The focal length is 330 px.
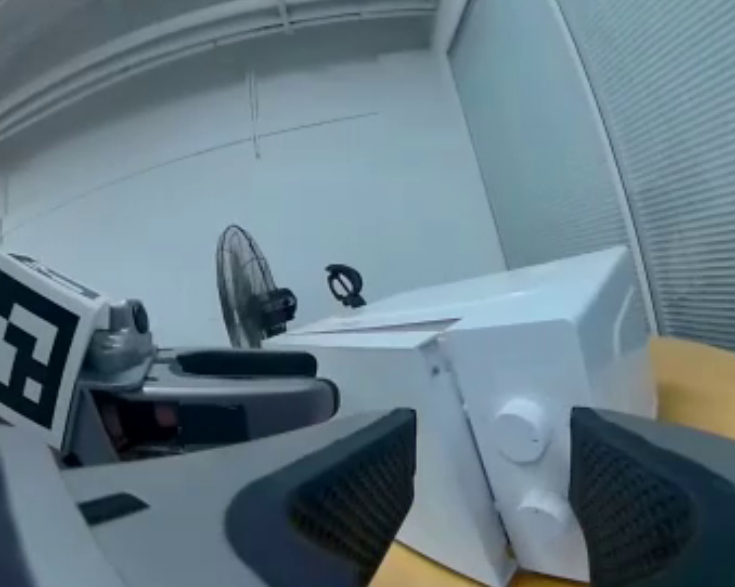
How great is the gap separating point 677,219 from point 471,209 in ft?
4.465

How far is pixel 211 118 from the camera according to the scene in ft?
6.685

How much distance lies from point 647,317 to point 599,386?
0.915 meters

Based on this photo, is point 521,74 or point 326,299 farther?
point 326,299

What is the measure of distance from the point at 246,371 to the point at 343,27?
2.584 meters

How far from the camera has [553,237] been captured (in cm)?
117.6

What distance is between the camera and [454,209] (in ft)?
6.220

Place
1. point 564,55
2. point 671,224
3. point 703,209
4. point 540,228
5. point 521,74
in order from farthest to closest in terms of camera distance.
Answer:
point 540,228 > point 521,74 > point 564,55 > point 671,224 > point 703,209

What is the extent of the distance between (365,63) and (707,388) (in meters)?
2.444

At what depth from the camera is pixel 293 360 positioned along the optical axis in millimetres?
250

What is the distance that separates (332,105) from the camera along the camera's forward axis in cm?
199.3

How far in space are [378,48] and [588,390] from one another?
250.2cm

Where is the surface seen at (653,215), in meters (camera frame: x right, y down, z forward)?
(0.756, -0.198, 0.640)

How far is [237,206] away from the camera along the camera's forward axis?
2.048 metres

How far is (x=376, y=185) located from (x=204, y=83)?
4.641 feet

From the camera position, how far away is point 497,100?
1.296 metres

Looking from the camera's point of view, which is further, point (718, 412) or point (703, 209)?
point (703, 209)

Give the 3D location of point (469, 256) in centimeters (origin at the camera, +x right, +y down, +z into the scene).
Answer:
(59.6, -21.6, 189.3)

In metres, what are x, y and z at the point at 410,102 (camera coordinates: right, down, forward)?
(0.217, -1.230, 1.931)

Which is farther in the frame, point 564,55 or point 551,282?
point 564,55

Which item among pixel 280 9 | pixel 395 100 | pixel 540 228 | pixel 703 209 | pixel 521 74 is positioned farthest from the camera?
pixel 395 100

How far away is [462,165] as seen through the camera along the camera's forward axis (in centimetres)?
186.2

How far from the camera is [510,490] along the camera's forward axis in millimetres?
217
